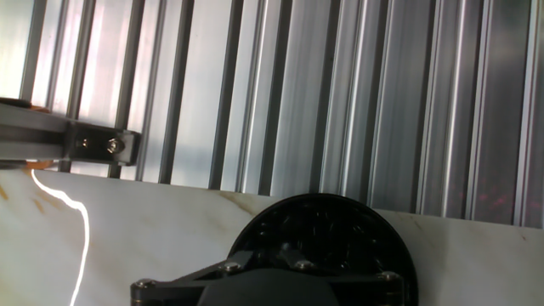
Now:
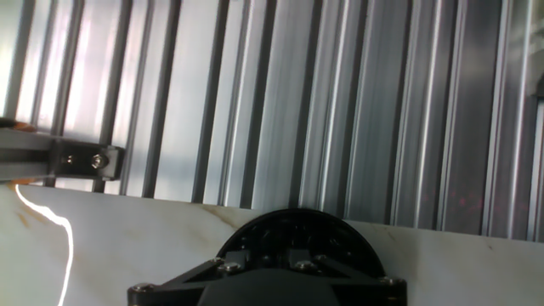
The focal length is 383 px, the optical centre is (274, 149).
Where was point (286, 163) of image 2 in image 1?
[306, 149]
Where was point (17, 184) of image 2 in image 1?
[33, 169]
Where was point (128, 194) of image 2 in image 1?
[144, 180]
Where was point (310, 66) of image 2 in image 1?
[331, 49]
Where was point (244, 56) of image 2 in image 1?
[262, 39]
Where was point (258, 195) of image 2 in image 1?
[277, 182]
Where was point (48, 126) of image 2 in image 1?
[63, 110]
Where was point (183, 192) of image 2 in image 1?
[199, 179]
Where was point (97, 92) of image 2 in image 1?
[113, 76]
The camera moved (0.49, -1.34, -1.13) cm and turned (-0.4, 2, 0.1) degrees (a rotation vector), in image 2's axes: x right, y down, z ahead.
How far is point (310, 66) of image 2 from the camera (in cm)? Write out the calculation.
Same point in image 1: (331, 49)
Lens distortion: small
Without the rotation = (331, 49) rotated by (0.4, -2, -0.1) degrees = (317, 47)
Parallax in y = 47 - 66 = -19 px
Pixels from centre = 47 - 149 = -102 px
Depth = (focal length * move down - pixels from centre * move ahead) / parallax = (383 * (-1.34) - (-102) * (-1.13)) / (-19) = (-513.22 - 115.26) / (-19) = -628.48 / (-19) = 33.1 cm
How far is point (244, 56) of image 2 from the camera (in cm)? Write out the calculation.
Same point in image 1: (262, 39)
Lens distortion: small
Without the rotation = (262, 39) rotated by (0.4, -2, -0.1) degrees = (248, 36)
Parallax in y = 36 - 56 = -20 px
Pixels from centre = 36 - 149 = -113 px
Depth = (focal length * move down - pixels from centre * move ahead) / parallax = (383 * (-1.34) - (-113) * (-1.13)) / (-20) = (-513.22 - 127.69) / (-20) = -640.91 / (-20) = 32.0 cm
